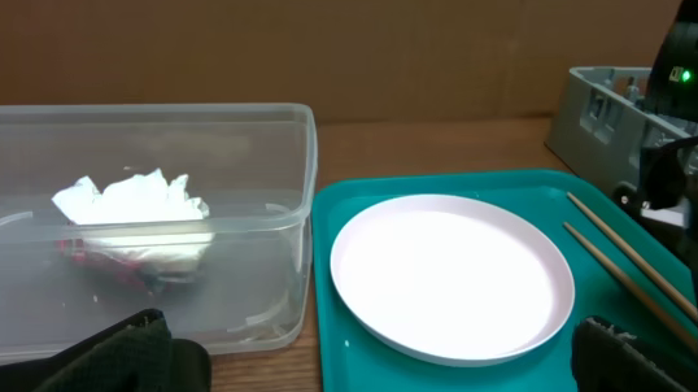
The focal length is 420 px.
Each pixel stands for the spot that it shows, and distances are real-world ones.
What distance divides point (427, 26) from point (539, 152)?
0.225 metres

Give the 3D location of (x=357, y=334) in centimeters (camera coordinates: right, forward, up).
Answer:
(0.6, 29.7, -9.6)

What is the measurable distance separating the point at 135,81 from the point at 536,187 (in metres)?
0.518

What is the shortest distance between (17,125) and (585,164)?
578 mm

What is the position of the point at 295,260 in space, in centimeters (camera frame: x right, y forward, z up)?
(-3.1, 25.4, -3.8)

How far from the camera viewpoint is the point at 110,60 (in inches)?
21.43

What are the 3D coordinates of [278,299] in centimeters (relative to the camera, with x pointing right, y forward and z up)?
(-4.4, 27.1, -6.5)

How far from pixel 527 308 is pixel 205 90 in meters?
0.479

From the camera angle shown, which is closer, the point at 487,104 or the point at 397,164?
the point at 397,164

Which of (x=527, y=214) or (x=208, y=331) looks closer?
(x=208, y=331)

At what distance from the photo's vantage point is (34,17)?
0.512m

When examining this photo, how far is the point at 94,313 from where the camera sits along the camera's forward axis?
262mm

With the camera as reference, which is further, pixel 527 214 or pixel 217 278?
pixel 527 214

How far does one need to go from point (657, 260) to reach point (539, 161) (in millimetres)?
201

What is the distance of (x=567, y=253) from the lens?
0.367m

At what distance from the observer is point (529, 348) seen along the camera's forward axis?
266mm

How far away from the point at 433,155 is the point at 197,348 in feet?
1.236

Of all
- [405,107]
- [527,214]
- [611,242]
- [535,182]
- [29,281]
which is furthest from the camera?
[405,107]

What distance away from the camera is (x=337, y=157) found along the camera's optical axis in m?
0.525

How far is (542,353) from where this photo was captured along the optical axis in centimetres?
28.1

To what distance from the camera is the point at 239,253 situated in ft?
0.797

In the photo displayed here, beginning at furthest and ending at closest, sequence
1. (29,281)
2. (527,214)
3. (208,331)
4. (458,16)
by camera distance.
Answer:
(458,16) > (527,214) > (208,331) > (29,281)

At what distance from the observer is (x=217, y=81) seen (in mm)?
571
